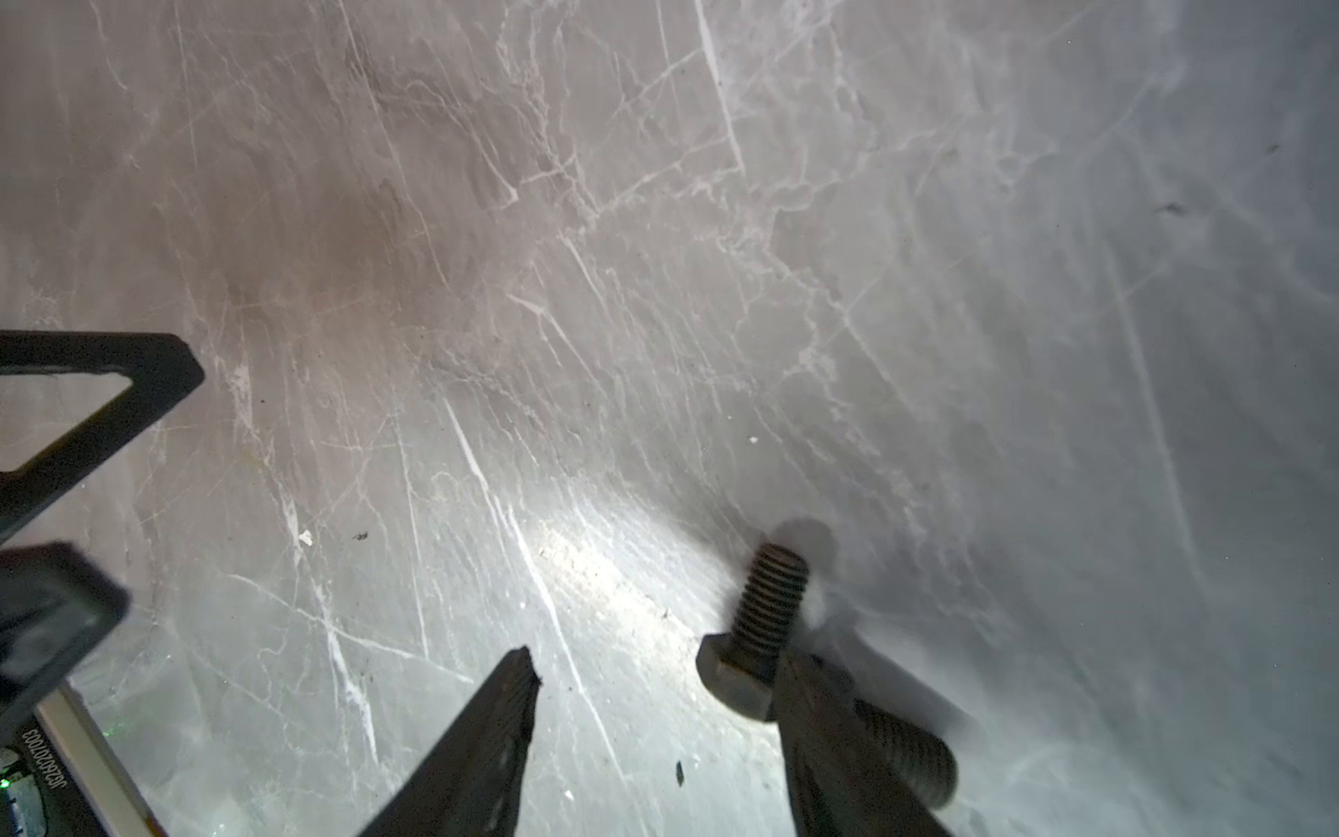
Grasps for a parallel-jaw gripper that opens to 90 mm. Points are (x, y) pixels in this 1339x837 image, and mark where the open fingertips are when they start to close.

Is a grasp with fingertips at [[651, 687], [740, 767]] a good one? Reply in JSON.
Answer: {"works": false, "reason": "misses"}

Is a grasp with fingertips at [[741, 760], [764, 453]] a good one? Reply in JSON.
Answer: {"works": true}

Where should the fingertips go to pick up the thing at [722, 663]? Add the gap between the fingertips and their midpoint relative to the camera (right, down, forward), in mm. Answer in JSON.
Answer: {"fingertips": [[687, 575], [830, 663]], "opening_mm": 39, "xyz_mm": [25, 50, 119]}

